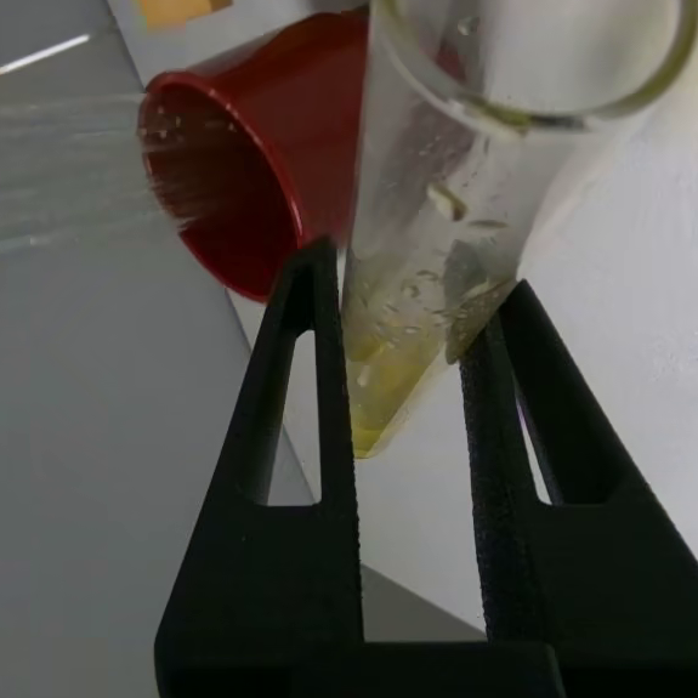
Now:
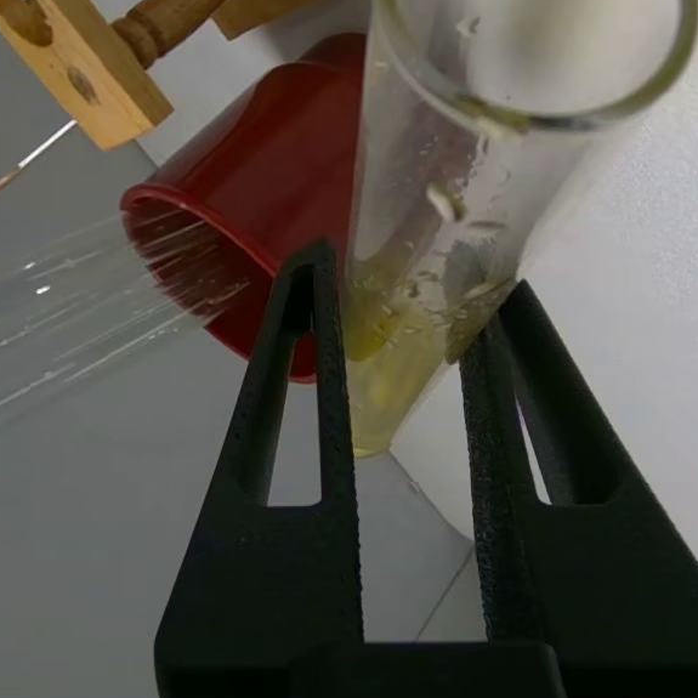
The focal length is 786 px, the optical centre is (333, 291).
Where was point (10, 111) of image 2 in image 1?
[30, 4]
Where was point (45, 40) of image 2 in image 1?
out of view
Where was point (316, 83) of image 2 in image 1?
[352, 32]
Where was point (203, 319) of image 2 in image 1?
[183, 225]
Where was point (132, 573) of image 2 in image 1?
[19, 484]
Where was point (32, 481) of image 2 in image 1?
out of view
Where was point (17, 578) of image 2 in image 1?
out of view
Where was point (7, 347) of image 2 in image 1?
out of view
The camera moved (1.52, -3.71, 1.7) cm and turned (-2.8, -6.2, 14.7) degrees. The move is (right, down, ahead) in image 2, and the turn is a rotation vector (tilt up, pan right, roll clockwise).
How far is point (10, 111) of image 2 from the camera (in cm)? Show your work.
In image 1: (30, 4)
Lens distortion: small
Without the rotation = (30, 4) rotated by (2.8, 6.2, -14.7) degrees = (54, 47)
Shift in y = 47 - 111 = -64 px
Pixels from centre = 47 - 291 = -244 px
Depth = (focal length · move down - pixels from centre · move ahead) / shift = (786 · (-3.71) - (-244) · 1.7) / (-64) = (-2916.06 - (-414.8)) / (-64) = -2501.26 / (-64) = 39.1 cm
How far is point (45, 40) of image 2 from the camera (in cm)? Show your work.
In image 1: out of view, so can't triangulate
Estimated depth ≈ 19.7 cm
